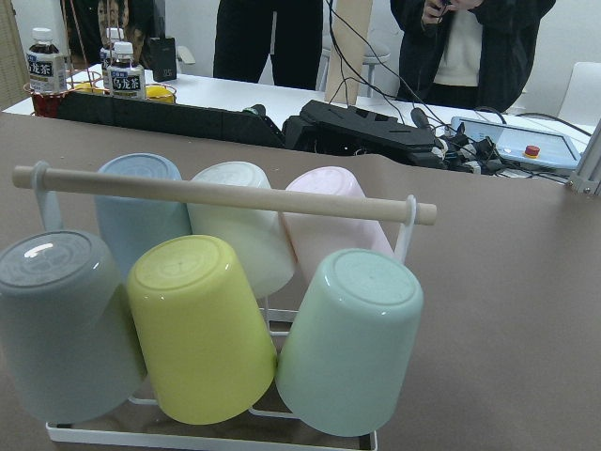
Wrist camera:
[request] Is it the spot at pixel 593,365 or the spot at pixel 179,194 that's closer to the camera?
[reply] The spot at pixel 179,194.
[request] From this vantage point, how far off is the spot at pixel 297,98? A rough figure will do.
[reply] 127 centimeters.
[request] What depth would a depth sensor at the camera report for the spot at pixel 108,373? A rough figure will do.
[reply] 23 centimeters.
[request] From the camera, how far is the spot at pixel 568,273? A rough figure will do.
[reply] 52 centimeters.
